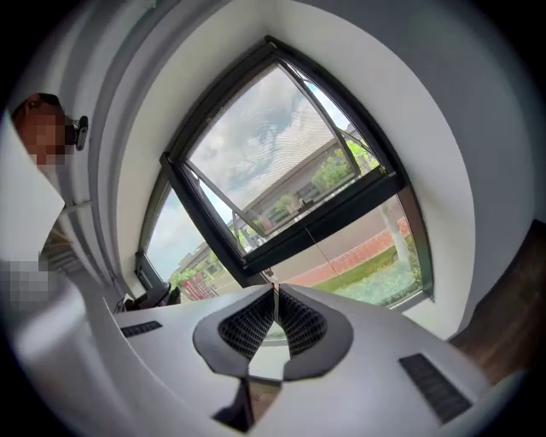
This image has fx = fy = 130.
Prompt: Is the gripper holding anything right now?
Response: No, the gripper's jaws don't appear to be holding anything.

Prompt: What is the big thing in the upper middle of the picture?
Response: It is a dark-framed window with a pane tilted open.

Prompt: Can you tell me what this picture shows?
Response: A fisheye view from a gripper shows its dark textured fingers in front of a dark-framed window, with a building, greenery and a cloudy sky outside and a person at the left edge.

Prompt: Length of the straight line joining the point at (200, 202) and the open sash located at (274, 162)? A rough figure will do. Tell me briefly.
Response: 19 inches

